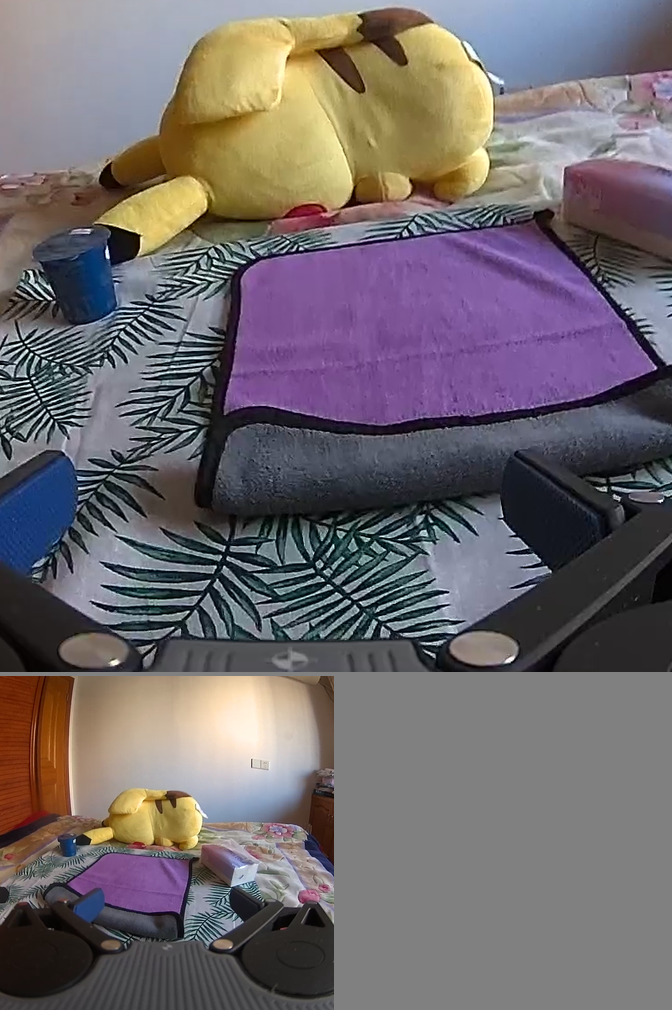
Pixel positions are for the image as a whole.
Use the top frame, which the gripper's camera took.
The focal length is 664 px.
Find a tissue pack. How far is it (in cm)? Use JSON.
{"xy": [654, 210], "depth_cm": 49.4}
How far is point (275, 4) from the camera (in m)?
1.579
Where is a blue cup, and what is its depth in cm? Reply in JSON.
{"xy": [78, 267], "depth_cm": 51.5}
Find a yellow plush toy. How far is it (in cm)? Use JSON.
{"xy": [333, 125], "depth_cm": 70.2}
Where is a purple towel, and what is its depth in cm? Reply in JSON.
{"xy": [421, 332], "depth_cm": 45.1}
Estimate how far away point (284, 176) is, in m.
0.693
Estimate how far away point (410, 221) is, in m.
0.626
